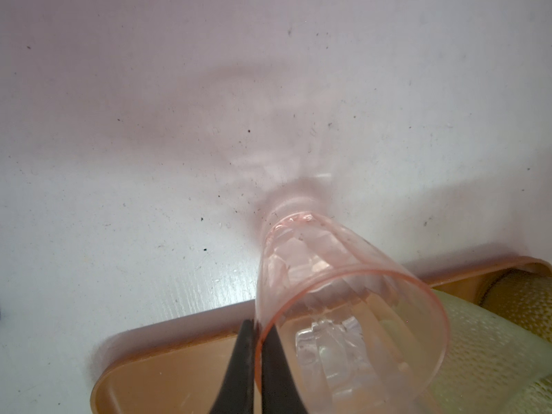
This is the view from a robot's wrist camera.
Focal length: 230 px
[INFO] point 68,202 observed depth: 0.12 m
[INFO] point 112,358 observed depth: 0.16 m
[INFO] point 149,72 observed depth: 0.12 m
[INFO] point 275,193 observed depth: 0.15 m
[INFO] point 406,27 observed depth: 0.14 m
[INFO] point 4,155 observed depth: 0.11 m
